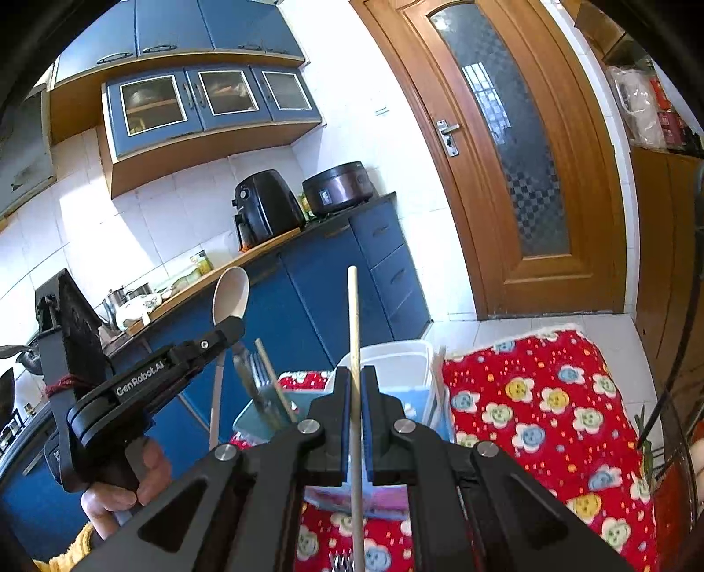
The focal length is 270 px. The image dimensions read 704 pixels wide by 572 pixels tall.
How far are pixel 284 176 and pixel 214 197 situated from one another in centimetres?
48.3

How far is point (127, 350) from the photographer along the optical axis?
446 mm

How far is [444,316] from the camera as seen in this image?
1536 mm

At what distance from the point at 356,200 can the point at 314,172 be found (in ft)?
1.757

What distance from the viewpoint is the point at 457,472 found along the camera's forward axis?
0.204 ft

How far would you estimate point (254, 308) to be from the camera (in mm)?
721

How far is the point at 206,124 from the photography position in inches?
29.46

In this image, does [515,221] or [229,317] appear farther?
[515,221]

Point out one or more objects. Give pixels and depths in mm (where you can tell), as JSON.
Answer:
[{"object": "thin pale wooden chopstick", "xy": [353, 326]}, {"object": "red smiley-flower tablecloth", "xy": [541, 405], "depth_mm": 245}, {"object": "light blue plastic utensil caddy", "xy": [405, 396]}, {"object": "pale bowl", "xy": [230, 295], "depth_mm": 205}, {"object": "metal fork", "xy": [260, 370], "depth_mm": 258}]

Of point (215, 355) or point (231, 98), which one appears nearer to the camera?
point (215, 355)

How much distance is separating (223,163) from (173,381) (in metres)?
1.368

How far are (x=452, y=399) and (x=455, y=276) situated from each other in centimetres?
115.5

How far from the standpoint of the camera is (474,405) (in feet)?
0.990

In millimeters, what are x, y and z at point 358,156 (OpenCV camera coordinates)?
(31, -795, 1288)

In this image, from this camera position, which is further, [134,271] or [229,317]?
[134,271]

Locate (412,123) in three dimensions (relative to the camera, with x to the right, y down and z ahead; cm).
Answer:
(28.3, -85.7, 104.2)

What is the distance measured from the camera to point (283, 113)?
1033 millimetres

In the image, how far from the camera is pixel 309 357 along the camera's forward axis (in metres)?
0.866
